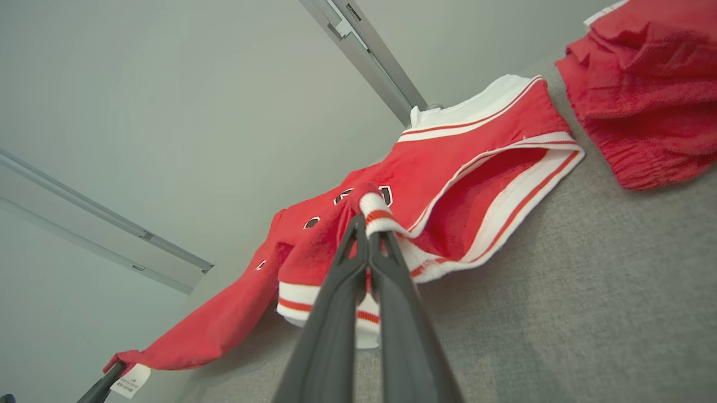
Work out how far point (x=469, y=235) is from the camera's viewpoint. 0.163 m
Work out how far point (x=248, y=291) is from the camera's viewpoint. 0.253 m
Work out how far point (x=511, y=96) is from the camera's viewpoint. 0.208 m
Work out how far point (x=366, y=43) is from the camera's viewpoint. 0.524 m
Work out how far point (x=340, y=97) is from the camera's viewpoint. 0.594 m
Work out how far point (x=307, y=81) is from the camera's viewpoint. 0.578 m
